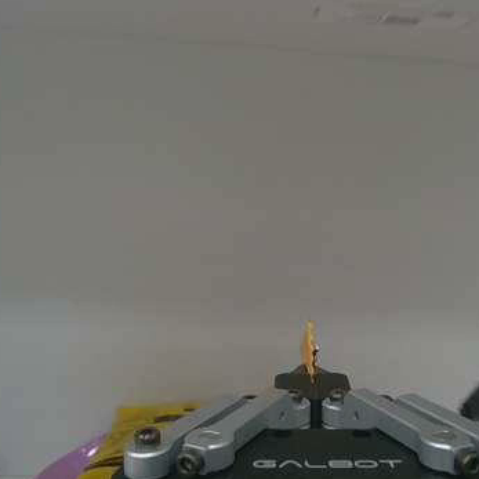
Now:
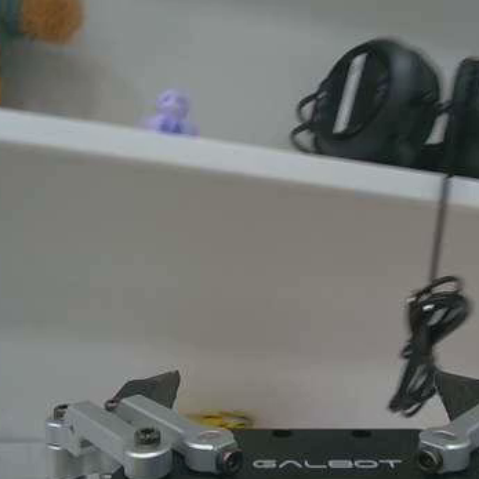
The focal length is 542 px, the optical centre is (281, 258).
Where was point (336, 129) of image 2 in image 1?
out of view
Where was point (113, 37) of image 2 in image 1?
out of view
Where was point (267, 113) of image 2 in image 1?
out of view
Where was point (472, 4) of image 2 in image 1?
out of view
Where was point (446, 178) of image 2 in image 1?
out of view
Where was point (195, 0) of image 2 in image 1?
out of view
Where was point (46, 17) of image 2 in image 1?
out of view
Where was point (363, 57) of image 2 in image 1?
out of view
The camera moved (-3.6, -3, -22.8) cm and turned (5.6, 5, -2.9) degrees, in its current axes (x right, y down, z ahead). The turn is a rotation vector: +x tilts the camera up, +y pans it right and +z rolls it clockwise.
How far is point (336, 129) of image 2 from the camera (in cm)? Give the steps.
Same point in image 1: out of view, so can't triangulate
Depth ≈ 40.5 cm
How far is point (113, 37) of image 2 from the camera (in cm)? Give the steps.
Same point in image 1: out of view, so can't triangulate
Depth ≈ 55.1 cm
